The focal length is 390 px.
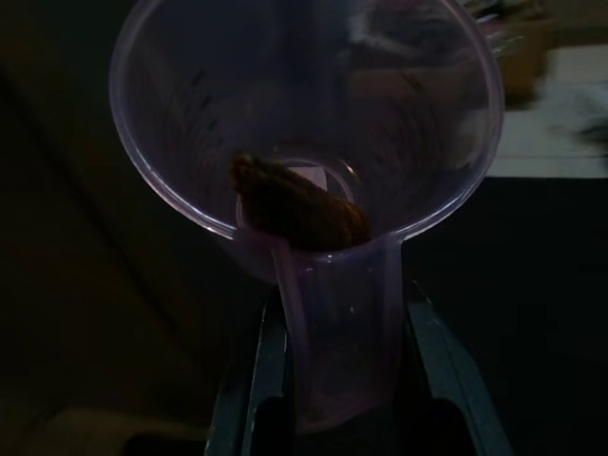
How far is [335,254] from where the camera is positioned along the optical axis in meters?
0.08

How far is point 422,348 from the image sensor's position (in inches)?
2.77

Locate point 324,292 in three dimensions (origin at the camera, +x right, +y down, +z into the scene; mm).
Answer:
(3, 13, 77)

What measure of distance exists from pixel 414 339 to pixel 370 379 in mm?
17

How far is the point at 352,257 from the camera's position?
0.244 feet

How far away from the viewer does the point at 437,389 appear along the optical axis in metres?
0.07

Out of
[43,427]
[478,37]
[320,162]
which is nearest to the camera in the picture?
[478,37]

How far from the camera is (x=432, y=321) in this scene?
0.08 m

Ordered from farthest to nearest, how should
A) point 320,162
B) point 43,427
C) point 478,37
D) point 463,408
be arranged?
point 43,427 → point 320,162 → point 478,37 → point 463,408

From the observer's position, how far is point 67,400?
0.80m

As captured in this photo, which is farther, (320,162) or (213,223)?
(320,162)

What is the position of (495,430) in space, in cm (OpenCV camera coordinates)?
(3.1, 3.4, 6.4)

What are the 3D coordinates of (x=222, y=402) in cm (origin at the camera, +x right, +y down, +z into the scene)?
(-1.5, 3.0, 6.6)

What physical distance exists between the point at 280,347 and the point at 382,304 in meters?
0.02

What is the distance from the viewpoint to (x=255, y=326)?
77mm

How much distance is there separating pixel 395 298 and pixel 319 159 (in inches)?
4.13

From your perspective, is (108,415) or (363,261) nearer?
(363,261)

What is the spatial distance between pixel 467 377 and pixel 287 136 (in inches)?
4.80

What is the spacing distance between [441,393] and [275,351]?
0.03 metres

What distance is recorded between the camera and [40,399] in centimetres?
81.1

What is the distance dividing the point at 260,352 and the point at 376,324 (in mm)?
24

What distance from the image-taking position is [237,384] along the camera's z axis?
68mm

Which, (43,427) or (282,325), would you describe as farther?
(43,427)
